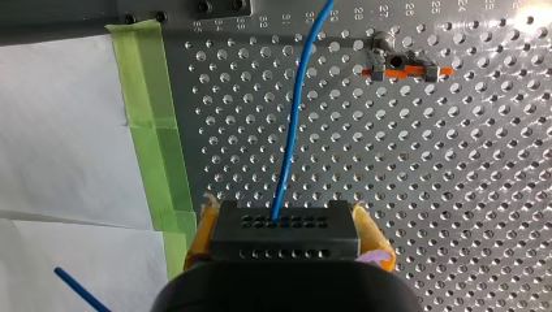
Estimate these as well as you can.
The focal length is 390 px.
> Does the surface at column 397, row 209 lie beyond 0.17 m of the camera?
Yes.
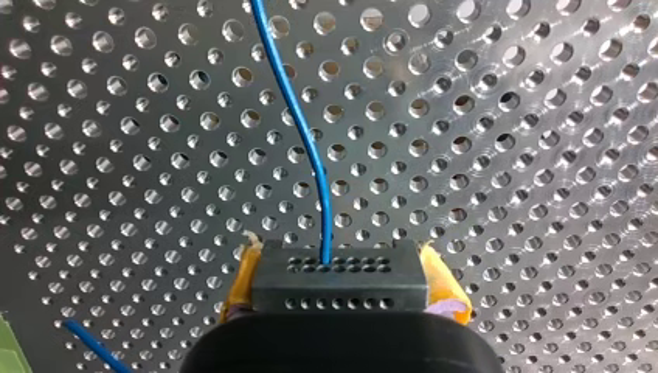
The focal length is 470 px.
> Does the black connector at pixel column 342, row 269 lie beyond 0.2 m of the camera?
No.
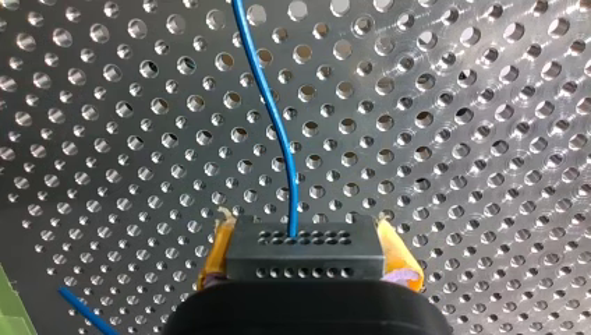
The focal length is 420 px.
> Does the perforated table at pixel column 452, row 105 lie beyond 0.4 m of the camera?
No.
